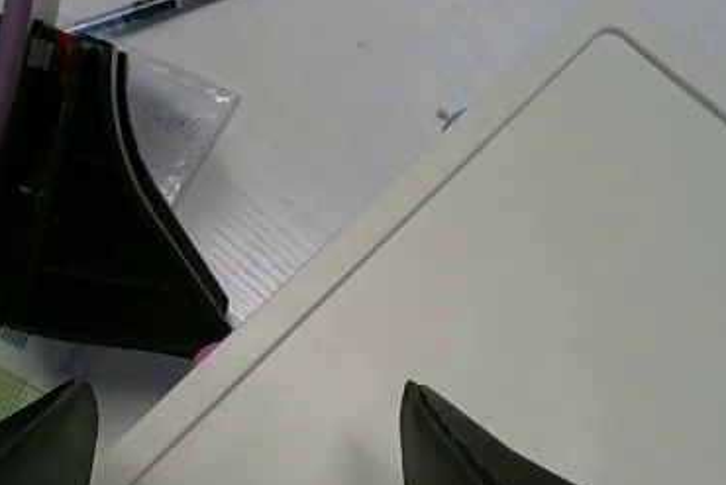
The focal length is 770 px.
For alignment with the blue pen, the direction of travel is left.
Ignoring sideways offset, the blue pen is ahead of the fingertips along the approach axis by 286 mm.
